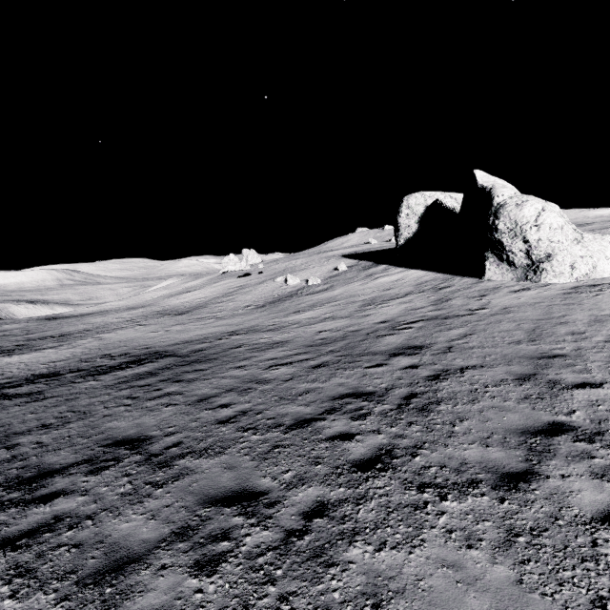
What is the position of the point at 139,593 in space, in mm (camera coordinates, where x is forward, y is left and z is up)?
(3670, 1990, -3469)

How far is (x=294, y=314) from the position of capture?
76.3 feet

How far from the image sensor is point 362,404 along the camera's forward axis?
7.71 m

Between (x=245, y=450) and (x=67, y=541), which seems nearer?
(x=67, y=541)

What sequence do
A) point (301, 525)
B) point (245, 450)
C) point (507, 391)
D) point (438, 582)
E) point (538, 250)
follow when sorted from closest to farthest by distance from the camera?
point (438, 582) → point (301, 525) → point (245, 450) → point (507, 391) → point (538, 250)

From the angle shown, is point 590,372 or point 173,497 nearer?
point 173,497

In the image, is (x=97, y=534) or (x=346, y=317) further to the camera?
(x=346, y=317)

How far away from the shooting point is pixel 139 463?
658cm

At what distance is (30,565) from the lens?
429 cm

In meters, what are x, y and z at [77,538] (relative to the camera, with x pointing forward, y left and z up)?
(4.67, 3.48, -3.58)

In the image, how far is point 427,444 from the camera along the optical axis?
5.77 meters

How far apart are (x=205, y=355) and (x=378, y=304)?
36.7 feet

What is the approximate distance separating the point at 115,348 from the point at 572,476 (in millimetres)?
26557

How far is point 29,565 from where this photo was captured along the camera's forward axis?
4.29 metres

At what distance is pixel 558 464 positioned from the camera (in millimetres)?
4828

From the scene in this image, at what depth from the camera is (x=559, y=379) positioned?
7.43 metres

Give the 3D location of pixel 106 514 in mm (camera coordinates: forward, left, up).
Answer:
(5145, 3352, -3529)

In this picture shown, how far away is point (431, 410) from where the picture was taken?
22.8ft

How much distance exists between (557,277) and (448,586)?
18.4m

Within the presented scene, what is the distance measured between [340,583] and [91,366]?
19.9 meters

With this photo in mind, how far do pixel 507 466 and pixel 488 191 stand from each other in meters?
19.9

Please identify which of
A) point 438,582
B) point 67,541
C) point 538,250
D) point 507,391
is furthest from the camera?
point 538,250

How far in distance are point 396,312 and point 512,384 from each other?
991 cm
